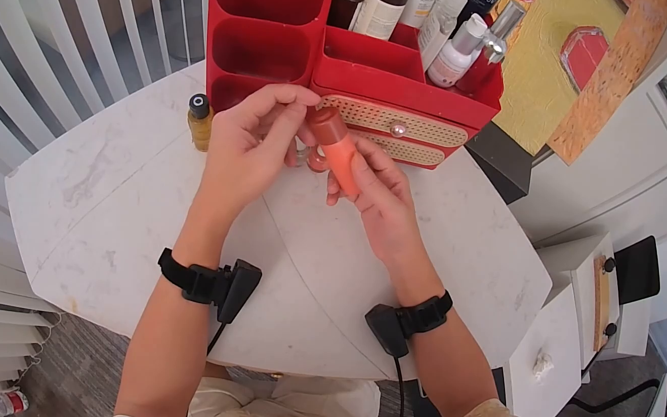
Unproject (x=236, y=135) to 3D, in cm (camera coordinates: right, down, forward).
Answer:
(-8.2, -6.1, 24.9)

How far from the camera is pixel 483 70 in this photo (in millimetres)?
336

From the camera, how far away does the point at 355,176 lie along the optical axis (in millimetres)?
304

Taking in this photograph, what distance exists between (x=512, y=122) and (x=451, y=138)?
0.503 m

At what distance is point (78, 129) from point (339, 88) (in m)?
0.388

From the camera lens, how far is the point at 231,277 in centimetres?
30.2

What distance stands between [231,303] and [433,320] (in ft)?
0.742

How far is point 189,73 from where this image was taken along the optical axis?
415 mm

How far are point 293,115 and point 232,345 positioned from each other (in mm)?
266

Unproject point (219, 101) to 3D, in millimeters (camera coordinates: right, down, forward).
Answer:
(-140, -131, 351)

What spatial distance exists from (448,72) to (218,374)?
0.590 meters

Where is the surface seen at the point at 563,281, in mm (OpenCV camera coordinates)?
(790, 268, 828)

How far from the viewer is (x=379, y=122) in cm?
34.9

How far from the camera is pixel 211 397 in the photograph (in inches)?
16.59

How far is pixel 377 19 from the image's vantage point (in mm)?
272

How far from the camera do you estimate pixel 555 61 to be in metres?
0.583

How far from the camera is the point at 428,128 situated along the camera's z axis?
1.153 ft
